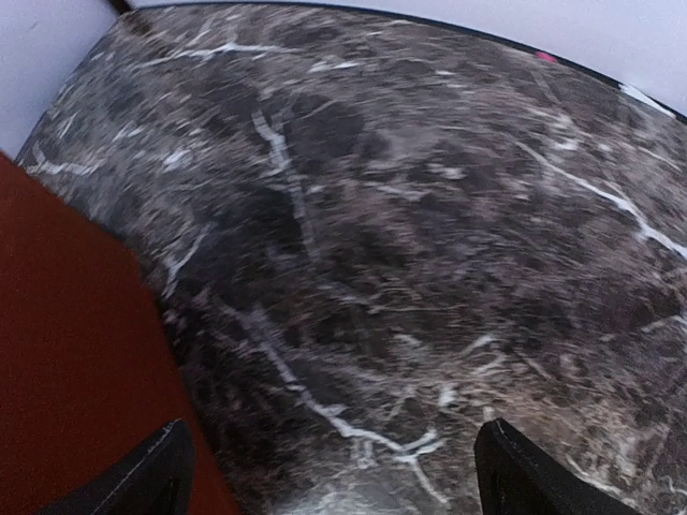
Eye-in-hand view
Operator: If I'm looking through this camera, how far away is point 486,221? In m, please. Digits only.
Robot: 0.252
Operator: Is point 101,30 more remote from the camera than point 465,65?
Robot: Yes
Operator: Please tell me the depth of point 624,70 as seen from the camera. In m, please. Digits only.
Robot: 0.264
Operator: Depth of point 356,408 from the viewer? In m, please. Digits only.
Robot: 0.234
